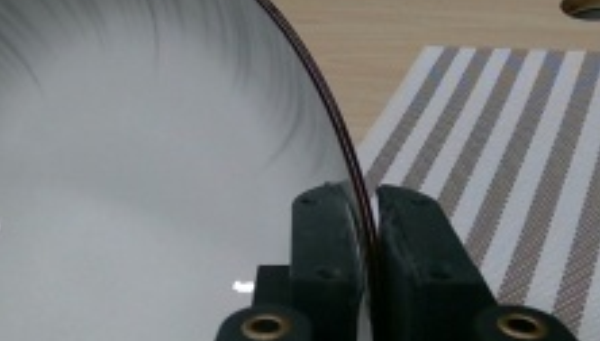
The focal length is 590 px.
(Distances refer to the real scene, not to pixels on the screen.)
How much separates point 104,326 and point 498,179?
0.695 ft

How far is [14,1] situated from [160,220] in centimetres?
7.4

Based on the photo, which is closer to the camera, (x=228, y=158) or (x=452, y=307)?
(x=452, y=307)

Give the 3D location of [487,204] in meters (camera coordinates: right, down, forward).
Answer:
(0.094, 0.017, 0.291)

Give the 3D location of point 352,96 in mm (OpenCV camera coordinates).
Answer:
(35, -49, 396)

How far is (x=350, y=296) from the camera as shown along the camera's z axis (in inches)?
2.99

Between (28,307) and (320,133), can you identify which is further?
(28,307)

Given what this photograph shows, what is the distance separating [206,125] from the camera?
140 mm

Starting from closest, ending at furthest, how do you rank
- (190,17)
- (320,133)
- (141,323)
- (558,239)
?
(320,133) < (190,17) < (141,323) < (558,239)

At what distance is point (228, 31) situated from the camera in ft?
0.41

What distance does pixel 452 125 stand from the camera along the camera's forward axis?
344 millimetres

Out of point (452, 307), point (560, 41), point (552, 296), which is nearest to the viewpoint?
point (452, 307)

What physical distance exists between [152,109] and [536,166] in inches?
8.56

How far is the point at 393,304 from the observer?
84mm

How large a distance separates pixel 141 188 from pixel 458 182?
0.632 ft

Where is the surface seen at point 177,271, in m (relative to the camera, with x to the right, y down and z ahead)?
(-0.032, 0.026, 0.150)

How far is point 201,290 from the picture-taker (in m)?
0.14

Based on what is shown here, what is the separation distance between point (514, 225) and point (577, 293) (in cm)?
4.6

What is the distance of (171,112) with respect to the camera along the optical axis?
0.15 meters

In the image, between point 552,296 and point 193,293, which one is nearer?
point 193,293

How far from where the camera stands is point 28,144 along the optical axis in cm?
17.6

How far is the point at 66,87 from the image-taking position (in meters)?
0.17

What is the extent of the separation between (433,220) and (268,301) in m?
0.03
